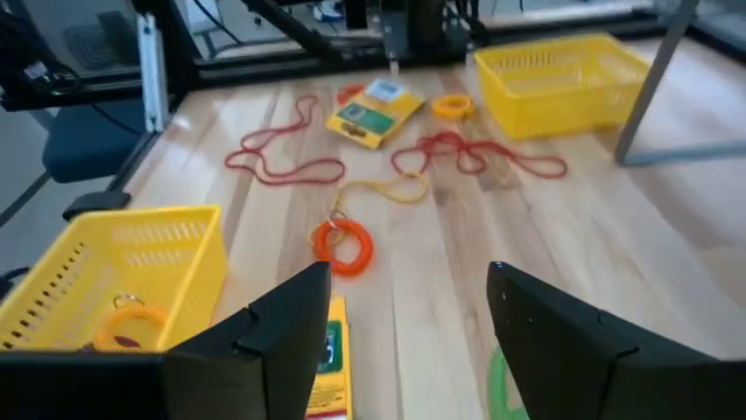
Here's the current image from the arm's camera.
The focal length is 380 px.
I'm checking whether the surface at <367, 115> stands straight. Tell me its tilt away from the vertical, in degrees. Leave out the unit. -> 81
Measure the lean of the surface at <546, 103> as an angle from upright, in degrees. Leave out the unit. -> 4
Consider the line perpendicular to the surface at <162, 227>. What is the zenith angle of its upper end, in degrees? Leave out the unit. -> 76
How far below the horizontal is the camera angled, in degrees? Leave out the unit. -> 43
